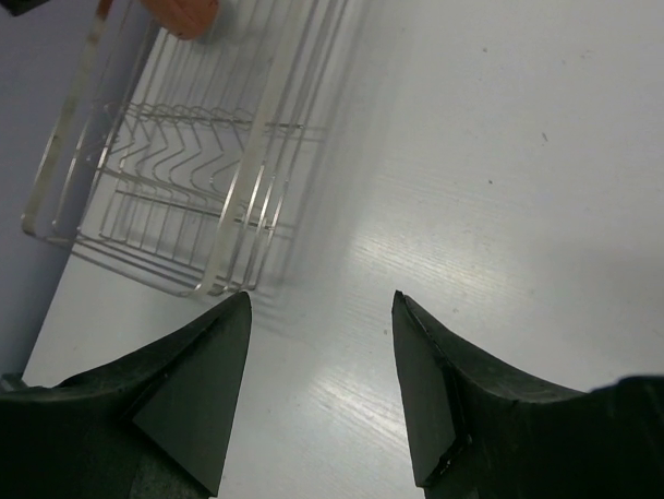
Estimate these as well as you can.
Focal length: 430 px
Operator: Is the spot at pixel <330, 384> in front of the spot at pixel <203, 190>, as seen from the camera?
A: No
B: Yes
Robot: B
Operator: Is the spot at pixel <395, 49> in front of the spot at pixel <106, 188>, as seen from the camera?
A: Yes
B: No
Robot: A
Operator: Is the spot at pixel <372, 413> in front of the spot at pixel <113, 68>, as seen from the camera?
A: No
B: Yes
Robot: B
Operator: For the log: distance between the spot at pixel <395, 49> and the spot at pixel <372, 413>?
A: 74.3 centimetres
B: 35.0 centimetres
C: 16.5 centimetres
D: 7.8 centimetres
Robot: B
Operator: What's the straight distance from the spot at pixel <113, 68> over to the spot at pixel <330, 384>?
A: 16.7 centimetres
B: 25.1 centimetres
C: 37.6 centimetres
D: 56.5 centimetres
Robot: D
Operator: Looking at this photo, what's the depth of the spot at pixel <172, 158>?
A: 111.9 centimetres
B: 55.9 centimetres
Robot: B
